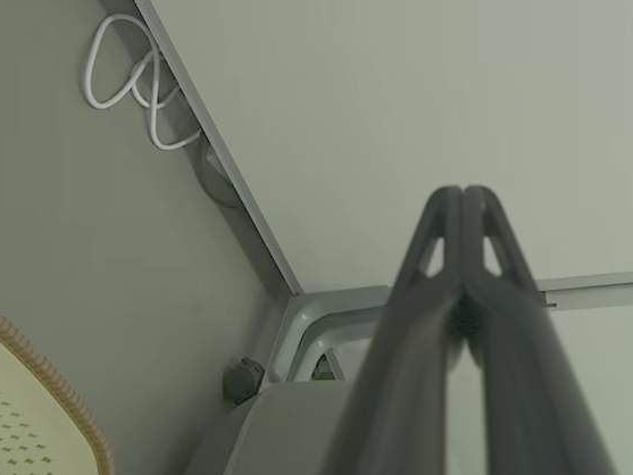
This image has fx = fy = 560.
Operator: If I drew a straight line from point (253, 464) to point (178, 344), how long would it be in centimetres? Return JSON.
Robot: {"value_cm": 21.6}
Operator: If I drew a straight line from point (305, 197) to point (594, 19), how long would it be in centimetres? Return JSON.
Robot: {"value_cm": 48.8}
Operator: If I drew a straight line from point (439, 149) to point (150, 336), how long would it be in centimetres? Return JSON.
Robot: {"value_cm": 44.5}
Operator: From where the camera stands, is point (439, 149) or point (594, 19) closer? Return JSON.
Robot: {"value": "point (594, 19)"}
